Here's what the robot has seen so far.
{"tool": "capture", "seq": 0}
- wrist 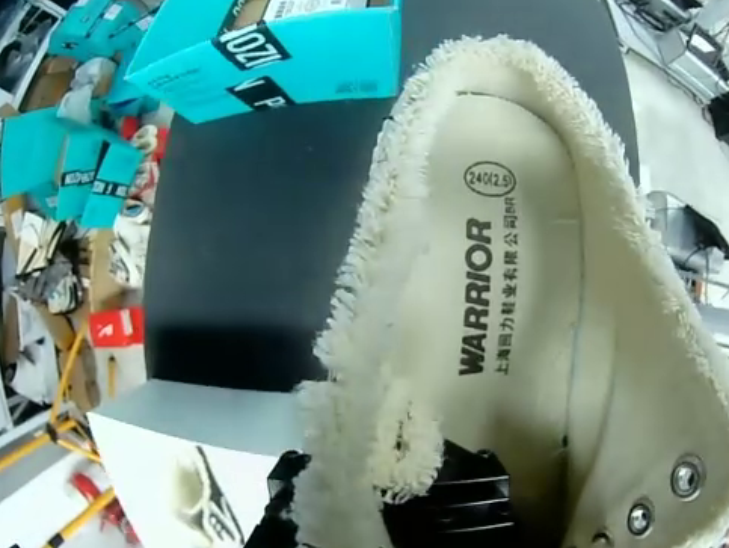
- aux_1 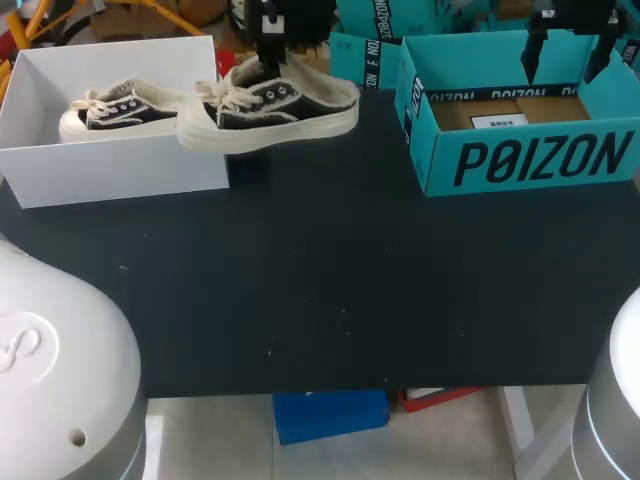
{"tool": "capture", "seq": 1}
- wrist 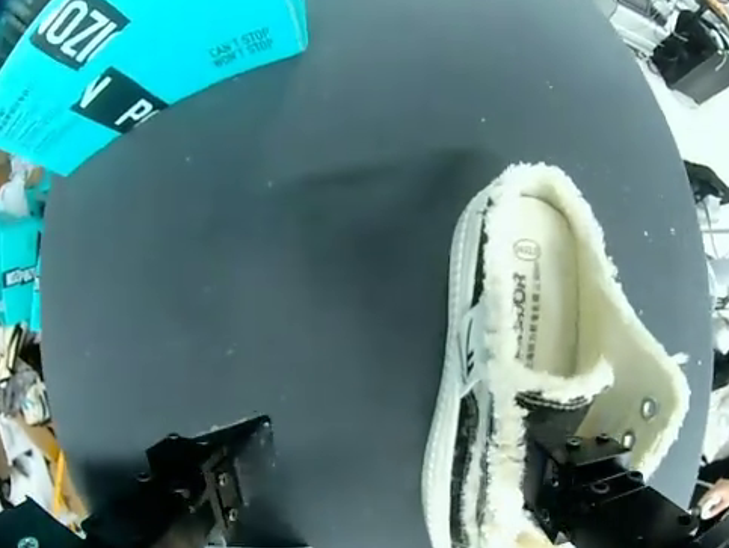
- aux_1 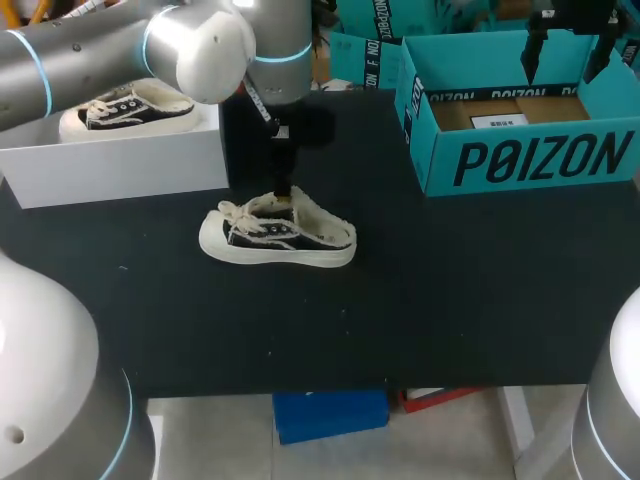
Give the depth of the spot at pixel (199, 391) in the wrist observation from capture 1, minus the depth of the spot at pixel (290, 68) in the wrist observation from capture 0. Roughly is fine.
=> -96 mm
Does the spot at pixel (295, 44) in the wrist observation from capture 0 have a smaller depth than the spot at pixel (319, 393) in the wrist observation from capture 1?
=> no
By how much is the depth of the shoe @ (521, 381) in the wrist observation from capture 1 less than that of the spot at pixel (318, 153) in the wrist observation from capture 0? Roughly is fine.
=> 261 mm
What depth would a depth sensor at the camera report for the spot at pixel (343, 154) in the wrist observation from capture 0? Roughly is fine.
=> 357 mm
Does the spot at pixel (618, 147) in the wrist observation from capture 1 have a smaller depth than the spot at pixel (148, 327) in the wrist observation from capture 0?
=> yes
